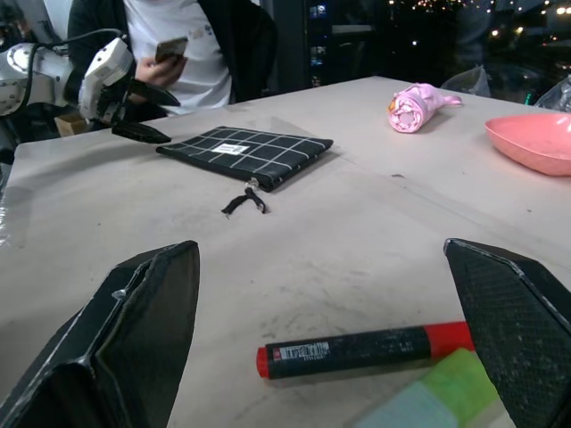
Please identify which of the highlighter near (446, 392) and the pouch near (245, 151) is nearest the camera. The highlighter.
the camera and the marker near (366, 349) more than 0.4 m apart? No.
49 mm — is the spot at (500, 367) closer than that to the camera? No.
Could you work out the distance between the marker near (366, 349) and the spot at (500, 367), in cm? ~12.2 cm.
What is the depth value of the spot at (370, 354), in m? ~0.189 m.
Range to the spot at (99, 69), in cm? ~41.5 cm.
